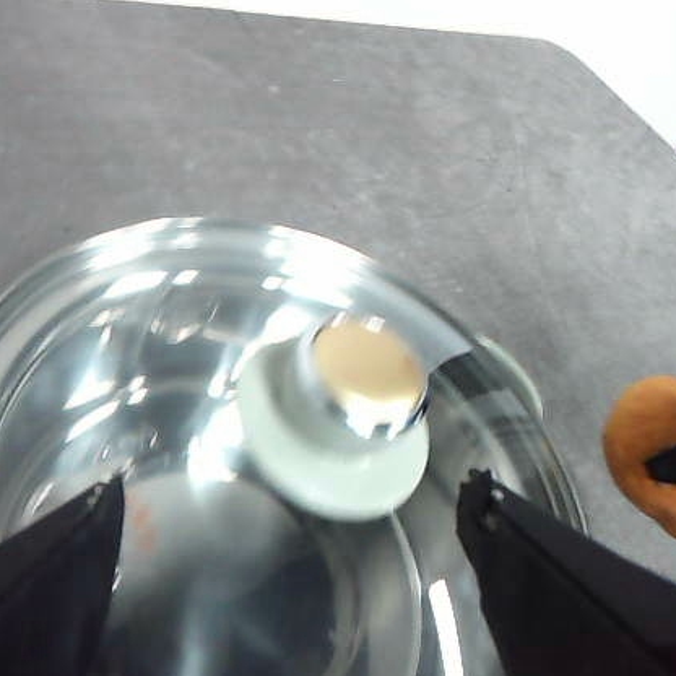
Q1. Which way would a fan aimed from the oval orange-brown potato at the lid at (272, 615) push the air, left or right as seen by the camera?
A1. left

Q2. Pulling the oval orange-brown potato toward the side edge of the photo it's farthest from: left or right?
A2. left

